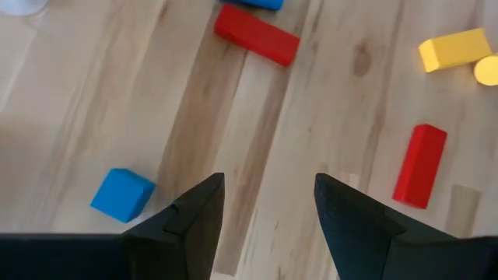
If the arm on the image's left takes whichever of the two is further left, which does it take, the red block at 239,27 or the blue block at 121,197?
1. the red block 2. the blue block
2

Scanning the photo from its right edge to its left, does the centre come after or before the blue block at 121,197?
1. before 2. after
1

If the photo is trimmed a little at a time from the top, which of the red block at 239,27 or the blue block at 121,197 gets cut off first?
1. the red block 2. the blue block
1

Sliding a ruler held flat across the picture from its top edge downward, which of the blue block at 121,197 or the red block at 239,27 does the ruler reach first?
1. the blue block 2. the red block
2

From the camera's perspective, if the gripper moves sideways to knock the yellow block at 454,50 aside, is the gripper side closest to the yellow block at 454,50 its left or right?
1. right 2. left
1

From the camera's view, which way should the gripper move to get away from the yellow block at 454,50: right or left?
1. left 2. right
1

